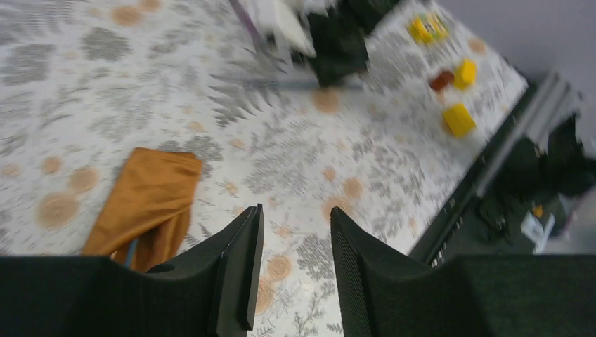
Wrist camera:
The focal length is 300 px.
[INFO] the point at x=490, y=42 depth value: 65.1 centimeters
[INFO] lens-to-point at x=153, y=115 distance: 39.1 centimeters
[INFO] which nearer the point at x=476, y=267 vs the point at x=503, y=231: The point at x=476, y=267
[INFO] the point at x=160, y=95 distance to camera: 40.3 centimeters
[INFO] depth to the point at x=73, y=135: 35.9 centimeters
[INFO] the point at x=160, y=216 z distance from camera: 32.7 centimeters
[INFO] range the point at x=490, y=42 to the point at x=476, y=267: 79.0 centimeters
